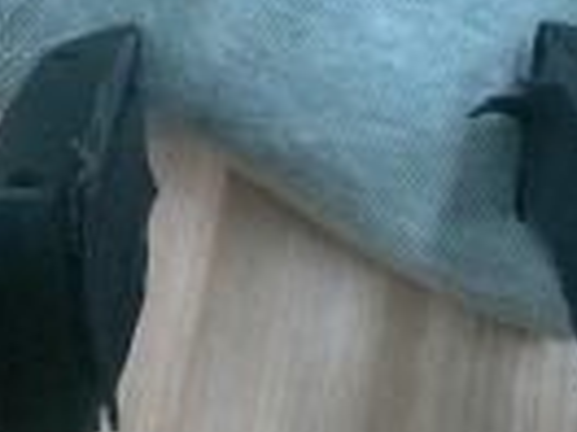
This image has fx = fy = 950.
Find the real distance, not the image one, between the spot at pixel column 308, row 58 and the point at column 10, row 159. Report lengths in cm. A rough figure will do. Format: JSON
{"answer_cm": 4}

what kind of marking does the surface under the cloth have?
light wood grain

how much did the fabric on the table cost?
can't tell from the photo

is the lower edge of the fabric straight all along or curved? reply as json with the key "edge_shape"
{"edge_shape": "curved"}

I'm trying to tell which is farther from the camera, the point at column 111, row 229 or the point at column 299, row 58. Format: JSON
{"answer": "point at column 299, row 58"}

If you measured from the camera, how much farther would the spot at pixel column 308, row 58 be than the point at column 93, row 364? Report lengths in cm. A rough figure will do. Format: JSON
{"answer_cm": 3}

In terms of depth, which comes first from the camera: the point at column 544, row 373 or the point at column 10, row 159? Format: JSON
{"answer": "point at column 10, row 159"}

